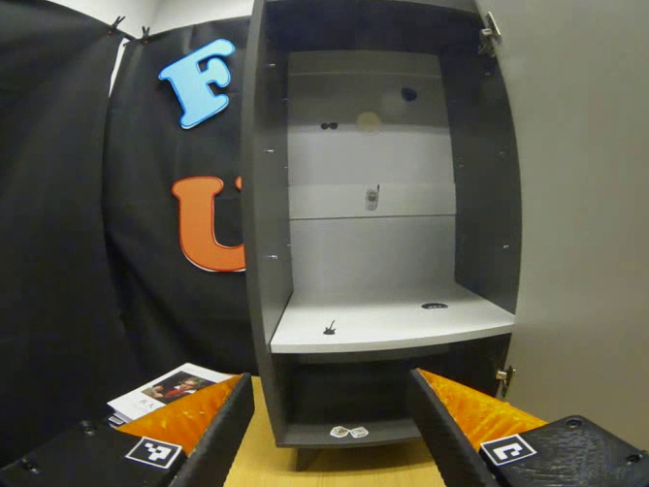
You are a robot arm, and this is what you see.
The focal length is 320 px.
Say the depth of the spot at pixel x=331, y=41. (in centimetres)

53.9 centimetres.

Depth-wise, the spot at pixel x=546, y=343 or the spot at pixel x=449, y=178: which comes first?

The spot at pixel x=546, y=343.

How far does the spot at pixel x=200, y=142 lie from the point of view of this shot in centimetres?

82.4 centimetres.

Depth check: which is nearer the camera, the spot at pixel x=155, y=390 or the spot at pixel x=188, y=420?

The spot at pixel x=188, y=420.

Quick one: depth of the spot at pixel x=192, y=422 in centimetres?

9.3 centimetres.

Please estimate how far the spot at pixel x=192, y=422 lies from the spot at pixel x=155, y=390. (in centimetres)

57.2 centimetres.

